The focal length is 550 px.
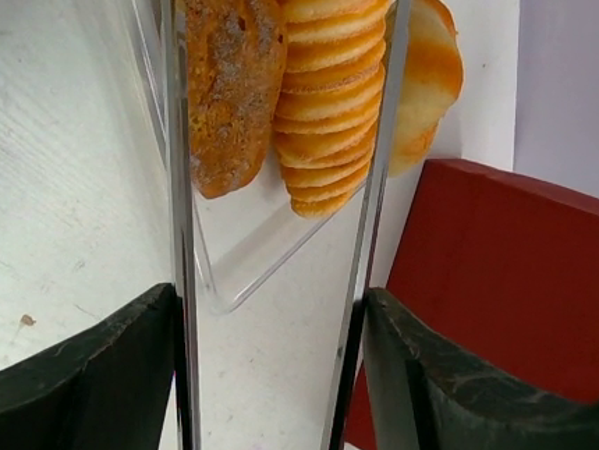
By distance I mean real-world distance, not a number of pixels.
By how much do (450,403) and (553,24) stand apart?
62.0 centimetres

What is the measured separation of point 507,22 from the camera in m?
0.568

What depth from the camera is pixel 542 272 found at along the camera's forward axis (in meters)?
0.456

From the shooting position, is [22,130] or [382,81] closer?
[22,130]

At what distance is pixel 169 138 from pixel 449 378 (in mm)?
185

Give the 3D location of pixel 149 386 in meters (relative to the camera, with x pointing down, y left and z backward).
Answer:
(0.036, 0.033, -0.121)

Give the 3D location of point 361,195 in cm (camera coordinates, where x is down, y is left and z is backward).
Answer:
(-2.2, -4.8, -42.5)

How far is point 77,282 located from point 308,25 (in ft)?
0.484

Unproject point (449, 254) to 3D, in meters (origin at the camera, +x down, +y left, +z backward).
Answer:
(0.027, -0.138, -0.507)

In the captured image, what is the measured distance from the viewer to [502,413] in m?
0.063

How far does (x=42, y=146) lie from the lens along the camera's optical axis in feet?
0.640

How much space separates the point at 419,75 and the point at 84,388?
254 mm

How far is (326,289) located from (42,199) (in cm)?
26.9

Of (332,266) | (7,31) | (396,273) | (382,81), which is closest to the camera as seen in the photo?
(7,31)

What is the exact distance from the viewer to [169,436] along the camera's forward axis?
32.6 cm

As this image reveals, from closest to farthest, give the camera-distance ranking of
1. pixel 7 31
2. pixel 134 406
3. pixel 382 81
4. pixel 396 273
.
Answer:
1. pixel 134 406
2. pixel 7 31
3. pixel 382 81
4. pixel 396 273

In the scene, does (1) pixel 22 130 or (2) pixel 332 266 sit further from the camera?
(2) pixel 332 266

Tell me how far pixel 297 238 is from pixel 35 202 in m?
0.196

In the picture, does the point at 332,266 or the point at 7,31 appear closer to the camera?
the point at 7,31

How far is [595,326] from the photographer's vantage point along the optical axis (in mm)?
433

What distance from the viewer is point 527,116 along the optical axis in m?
0.730

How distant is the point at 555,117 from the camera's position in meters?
0.705

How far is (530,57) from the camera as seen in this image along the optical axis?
644 millimetres
